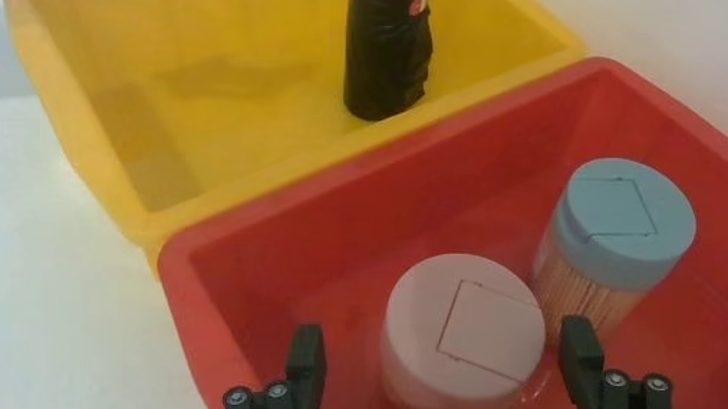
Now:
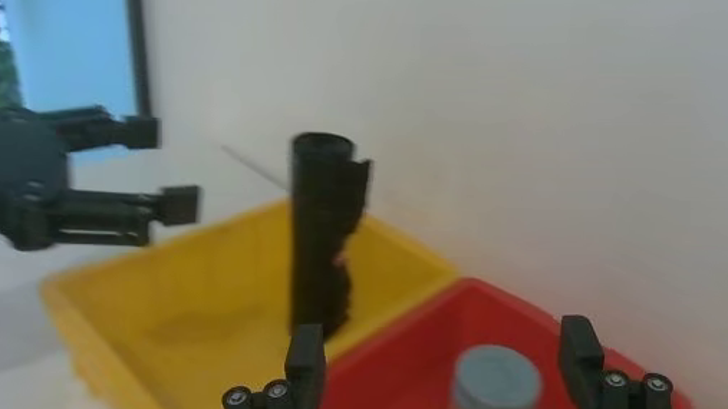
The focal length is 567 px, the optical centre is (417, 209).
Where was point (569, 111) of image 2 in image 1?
out of view
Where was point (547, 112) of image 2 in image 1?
out of view
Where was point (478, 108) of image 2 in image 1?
out of view
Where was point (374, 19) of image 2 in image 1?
out of view
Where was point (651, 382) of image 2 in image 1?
on the gripper
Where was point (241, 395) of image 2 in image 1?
on the gripper
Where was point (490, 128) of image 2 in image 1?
out of view
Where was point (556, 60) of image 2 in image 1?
out of view
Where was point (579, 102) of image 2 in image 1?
out of view
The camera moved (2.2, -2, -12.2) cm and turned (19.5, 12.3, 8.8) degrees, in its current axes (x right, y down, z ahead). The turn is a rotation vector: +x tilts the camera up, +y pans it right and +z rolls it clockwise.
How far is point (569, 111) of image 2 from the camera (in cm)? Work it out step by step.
In image 1: out of view, so can't triangulate
Depth by eye ~ 40.8 cm
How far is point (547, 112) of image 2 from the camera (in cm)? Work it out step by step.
In image 1: out of view, so can't triangulate
Depth by eye ~ 42.0 cm
